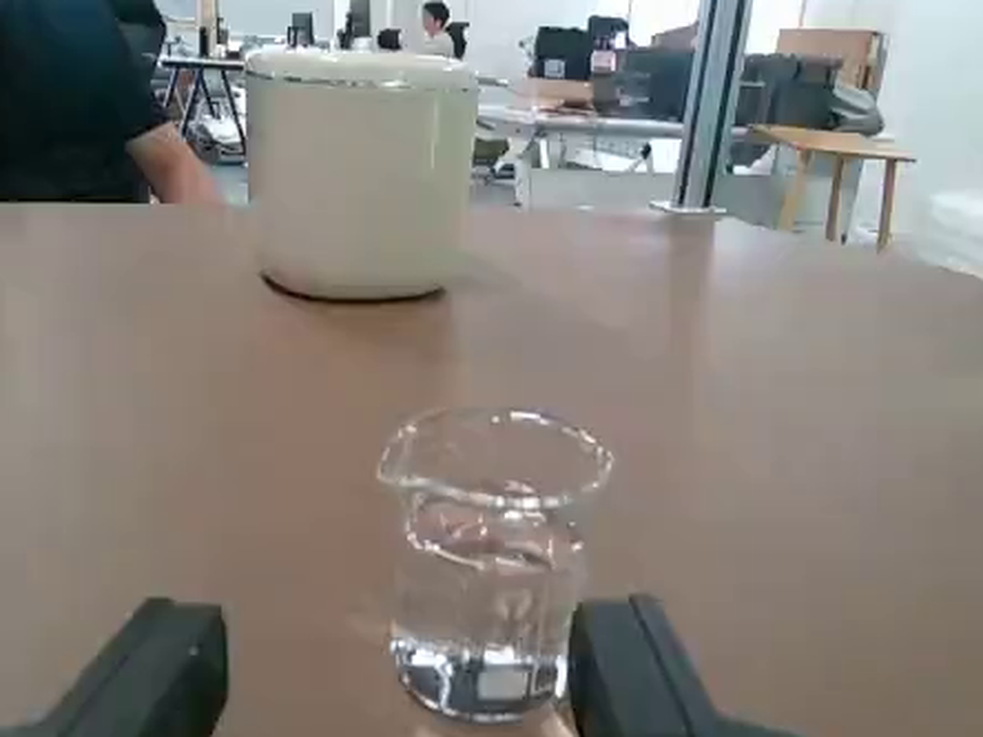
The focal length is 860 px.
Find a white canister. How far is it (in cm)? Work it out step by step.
Position in the image: (359, 136)
Endpoints: (361, 54), (361, 299)
Size in the image = 299 - 54 = 245 px
Physical size ≈ 13.6 cm
Distance = focal length * physical size / size in the image = 860 * 13.6 / 245 = 47.7 cm
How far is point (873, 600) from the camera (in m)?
0.254
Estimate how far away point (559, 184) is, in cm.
268.7
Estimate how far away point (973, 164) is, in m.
3.456
